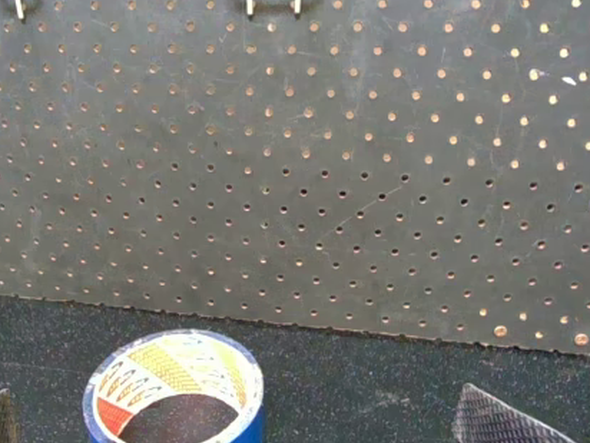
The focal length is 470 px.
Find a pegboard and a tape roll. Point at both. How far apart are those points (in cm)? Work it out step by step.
Pegboard: pixel (393, 164), depth ≈ 29.6 cm
Tape roll: pixel (173, 409), depth ≈ 29.0 cm
Offset in the image plane ≈ 20.5 cm
Depth offset = 29.6 - 29.0 = 0.6 cm
Straight-line distance = √(offset in the image plane² + depth offset²) = √(20.5² + 0.6²) = 20.5 cm
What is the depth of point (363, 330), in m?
0.34
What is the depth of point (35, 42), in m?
0.31
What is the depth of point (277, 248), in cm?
33.3
